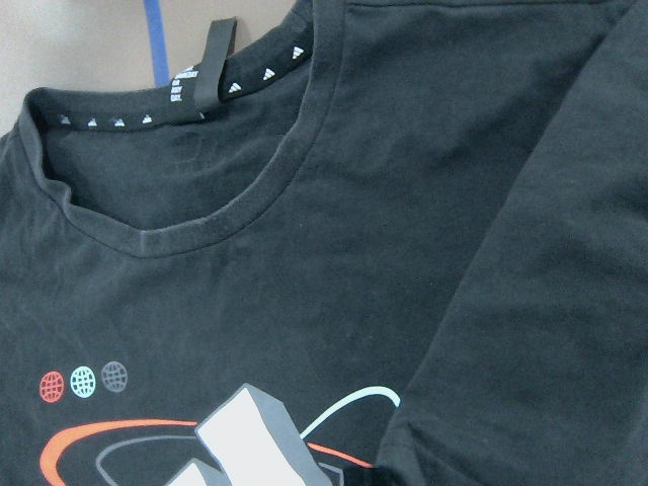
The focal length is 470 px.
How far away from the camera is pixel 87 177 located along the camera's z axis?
278 mm

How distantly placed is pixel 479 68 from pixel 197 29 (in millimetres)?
157

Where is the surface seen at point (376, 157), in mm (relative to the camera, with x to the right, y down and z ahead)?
(25, -41, 229)

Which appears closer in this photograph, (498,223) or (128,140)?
(498,223)

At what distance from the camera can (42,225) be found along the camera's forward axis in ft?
0.939

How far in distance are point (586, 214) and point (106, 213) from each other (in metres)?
0.248

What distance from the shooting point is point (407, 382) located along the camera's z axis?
0.214 m

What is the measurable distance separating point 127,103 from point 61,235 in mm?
88

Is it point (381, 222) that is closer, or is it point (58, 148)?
point (381, 222)

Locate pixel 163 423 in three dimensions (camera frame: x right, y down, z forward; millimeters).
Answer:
(-88, 99, 254)

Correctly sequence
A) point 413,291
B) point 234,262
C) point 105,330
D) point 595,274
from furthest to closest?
point 105,330
point 234,262
point 413,291
point 595,274

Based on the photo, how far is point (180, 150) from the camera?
263mm

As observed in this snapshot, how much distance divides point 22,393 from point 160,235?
136mm

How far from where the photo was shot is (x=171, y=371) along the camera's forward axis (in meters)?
0.254

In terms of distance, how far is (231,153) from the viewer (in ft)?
0.832

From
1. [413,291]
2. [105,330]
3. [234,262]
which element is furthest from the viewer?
[105,330]

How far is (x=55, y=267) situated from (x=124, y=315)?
0.058 metres

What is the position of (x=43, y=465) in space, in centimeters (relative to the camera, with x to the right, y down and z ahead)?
(-16.7, 13.3, 27.6)

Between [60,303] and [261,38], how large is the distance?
0.632 feet

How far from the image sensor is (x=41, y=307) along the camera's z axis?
0.282m

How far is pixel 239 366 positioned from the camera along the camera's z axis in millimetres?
242

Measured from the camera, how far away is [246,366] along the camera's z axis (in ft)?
0.792

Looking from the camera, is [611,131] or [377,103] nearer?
[611,131]
